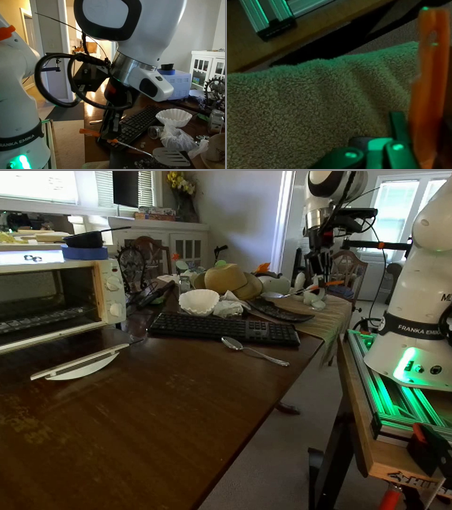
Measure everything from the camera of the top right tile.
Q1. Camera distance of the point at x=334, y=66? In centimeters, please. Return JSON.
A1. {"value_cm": 30.5}

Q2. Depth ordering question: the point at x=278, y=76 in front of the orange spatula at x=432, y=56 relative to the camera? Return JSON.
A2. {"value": false}

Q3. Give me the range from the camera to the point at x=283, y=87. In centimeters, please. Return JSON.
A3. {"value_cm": 30.1}

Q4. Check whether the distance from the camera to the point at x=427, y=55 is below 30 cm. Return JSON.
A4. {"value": true}

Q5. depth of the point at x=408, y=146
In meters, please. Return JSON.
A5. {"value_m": 0.126}

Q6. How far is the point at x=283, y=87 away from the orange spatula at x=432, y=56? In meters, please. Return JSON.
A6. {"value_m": 0.178}

